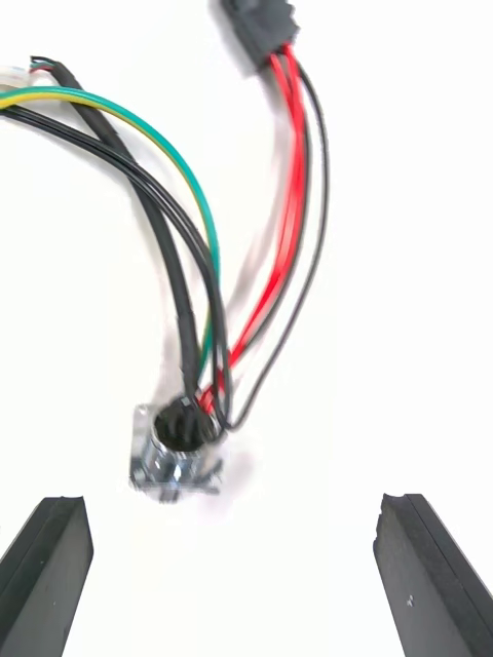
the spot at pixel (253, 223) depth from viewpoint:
136 mm
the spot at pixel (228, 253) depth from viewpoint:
139 mm
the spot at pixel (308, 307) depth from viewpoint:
145 mm
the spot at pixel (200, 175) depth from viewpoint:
131 mm
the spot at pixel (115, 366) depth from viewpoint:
150 mm
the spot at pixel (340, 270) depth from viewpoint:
141 mm
